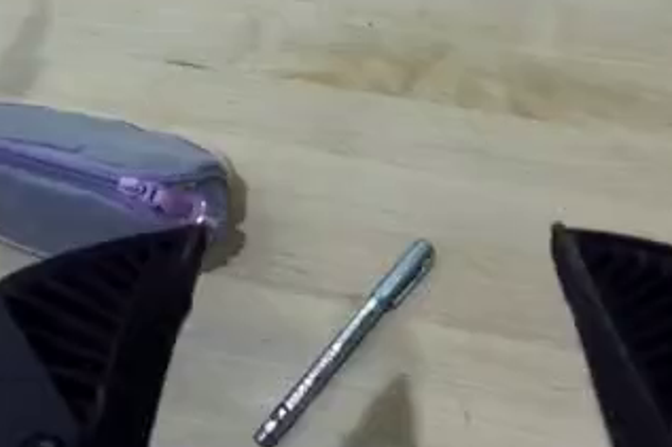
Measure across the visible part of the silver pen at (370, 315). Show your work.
Real size: about 14.2 cm
Endpoints: (259, 445), (431, 244)
Size in pixels = sqrt((431 - 259)^2 + (445 - 244)^2) = 265 px
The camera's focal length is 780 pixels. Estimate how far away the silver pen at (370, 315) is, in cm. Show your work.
Distance = focal length * real size / size in pixels = 780 * 14.2 / 265 = 41.8 cm
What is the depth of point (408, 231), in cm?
45.6
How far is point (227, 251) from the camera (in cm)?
46.1
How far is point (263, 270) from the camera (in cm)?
45.5
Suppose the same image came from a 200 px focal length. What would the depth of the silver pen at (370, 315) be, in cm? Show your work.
Distance = focal length * real size / size in pixels = 200 * 14.2 / 265 = 10.7 cm
